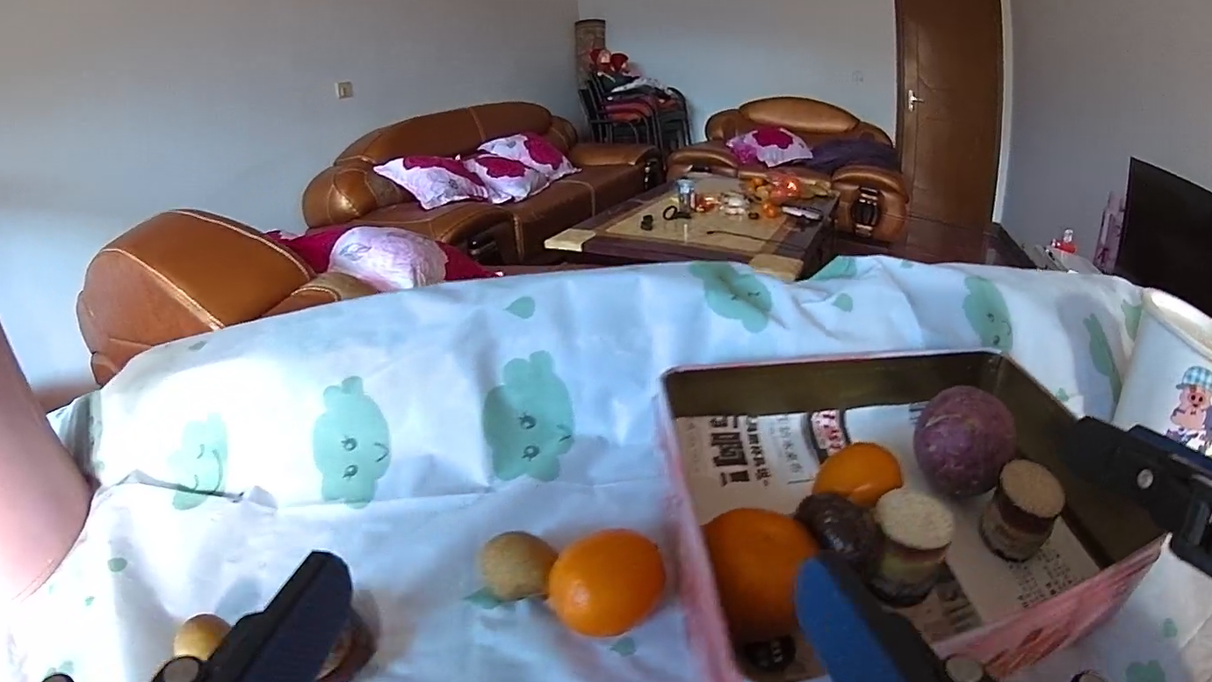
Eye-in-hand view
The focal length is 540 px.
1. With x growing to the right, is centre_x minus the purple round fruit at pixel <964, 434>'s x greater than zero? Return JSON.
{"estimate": "no"}
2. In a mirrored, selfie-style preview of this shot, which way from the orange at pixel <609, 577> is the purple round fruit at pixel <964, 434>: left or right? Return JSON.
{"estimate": "left"}
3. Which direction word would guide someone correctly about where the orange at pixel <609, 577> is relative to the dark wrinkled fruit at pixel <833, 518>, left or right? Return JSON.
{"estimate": "left"}
